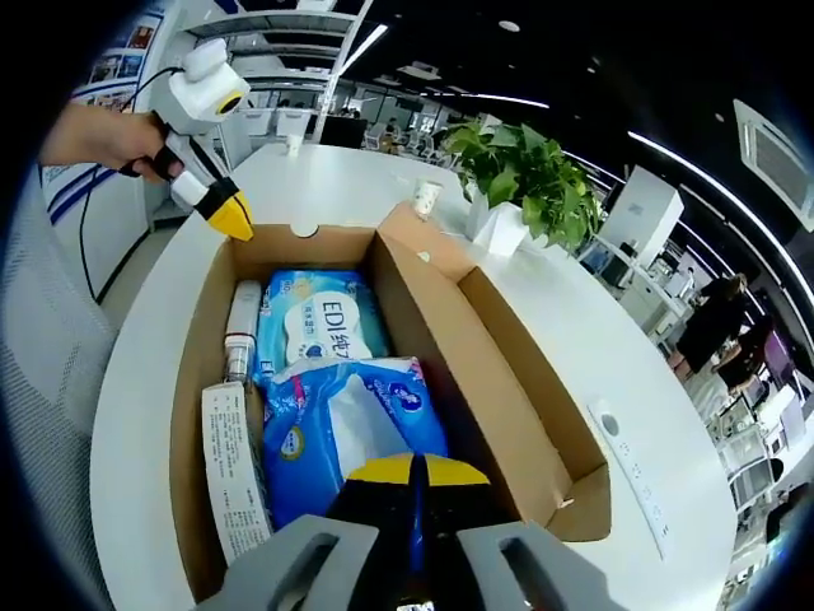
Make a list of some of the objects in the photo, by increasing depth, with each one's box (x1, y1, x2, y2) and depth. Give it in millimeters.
white small box: [202, 382, 272, 565]; 90 mm
blue tissue pack: [263, 358, 448, 530]; 126 mm
brown cardboard box: [170, 205, 610, 600]; 227 mm
blue tissue pack: [253, 270, 389, 388]; 229 mm
green potted plant: [445, 123, 599, 255]; 436 mm
paper cup: [413, 179, 443, 219]; 594 mm
paper cup: [286, 135, 304, 157]; 801 mm

